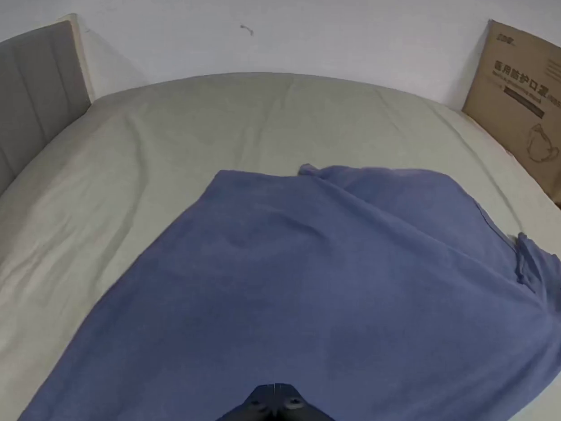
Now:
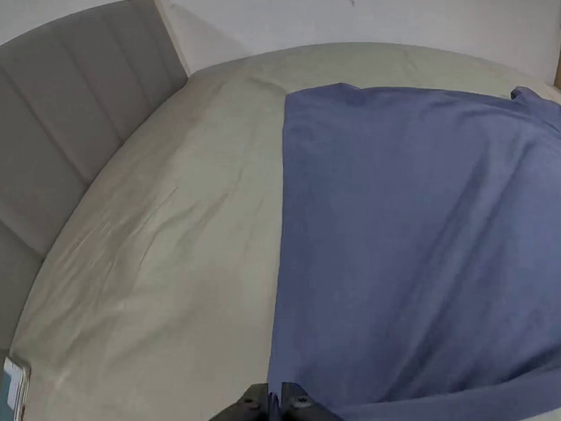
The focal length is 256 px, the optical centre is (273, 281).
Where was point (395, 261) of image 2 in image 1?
[129, 311]
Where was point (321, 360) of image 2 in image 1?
[68, 383]
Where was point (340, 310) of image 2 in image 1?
[84, 348]
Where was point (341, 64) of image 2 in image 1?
[211, 100]
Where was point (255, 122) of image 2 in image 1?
[99, 171]
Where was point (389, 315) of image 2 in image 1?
[112, 355]
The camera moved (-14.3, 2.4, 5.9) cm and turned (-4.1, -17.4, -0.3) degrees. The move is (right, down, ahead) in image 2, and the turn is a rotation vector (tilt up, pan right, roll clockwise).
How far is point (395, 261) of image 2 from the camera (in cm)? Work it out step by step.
Match in image 1: (129, 311)
Lens distortion: too large to triangulate
Estimated depth ≈ 16.6 cm
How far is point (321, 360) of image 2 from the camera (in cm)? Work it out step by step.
Match in image 1: (68, 383)
Lens distortion: too large to triangulate
Estimated depth ≈ 14.7 cm
